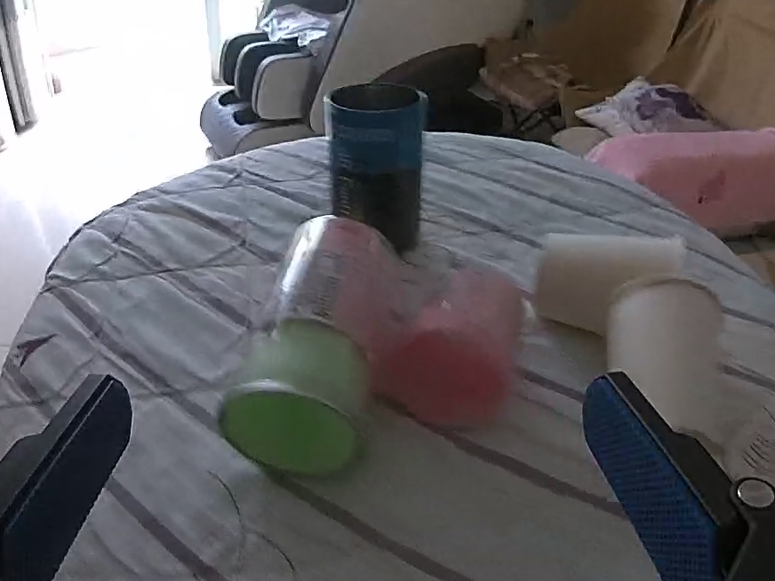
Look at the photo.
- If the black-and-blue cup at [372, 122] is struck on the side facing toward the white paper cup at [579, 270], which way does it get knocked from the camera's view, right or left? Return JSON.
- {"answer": "left"}
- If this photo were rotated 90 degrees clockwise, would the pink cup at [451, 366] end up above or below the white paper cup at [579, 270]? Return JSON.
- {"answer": "above"}
